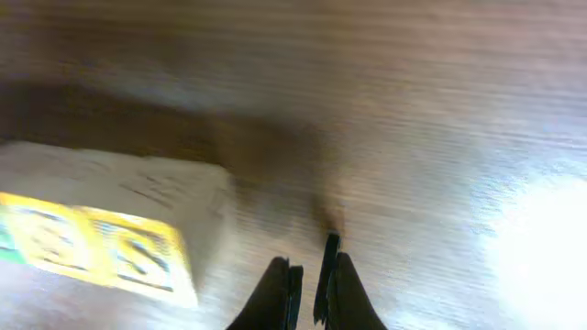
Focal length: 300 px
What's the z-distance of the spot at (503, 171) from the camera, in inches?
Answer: I'd estimate 3.0 in.
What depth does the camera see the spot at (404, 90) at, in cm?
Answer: About 7.4 cm from the camera.
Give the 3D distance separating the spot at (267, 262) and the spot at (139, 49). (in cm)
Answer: Best guess: 8.4 cm.
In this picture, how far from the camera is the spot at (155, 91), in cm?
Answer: Somewhere near 9.2 cm.
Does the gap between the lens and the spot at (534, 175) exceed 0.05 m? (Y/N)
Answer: Y
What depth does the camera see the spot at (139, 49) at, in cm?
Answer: I'd say 8.7 cm.
